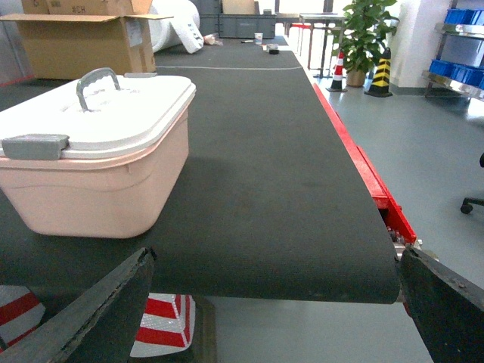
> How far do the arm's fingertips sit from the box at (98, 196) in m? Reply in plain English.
Estimated at 0.330 metres.
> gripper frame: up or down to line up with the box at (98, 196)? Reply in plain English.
It's down.
